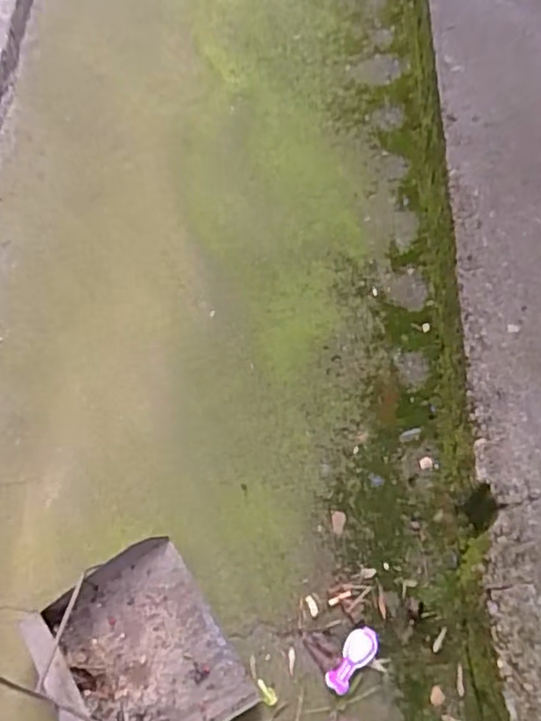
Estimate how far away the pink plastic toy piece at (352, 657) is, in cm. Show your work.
Edge pixels: (372, 629), (334, 693)
Real size ≈ 11.9 cm
Apparent size = √((372 − 334)² + (693 − 629)²) = 74 px
Focal length ≈ 630 px
Depth = focal length × real size ÷ apparent size = 630 × 11.9 ÷ 74 = 101.3 cm
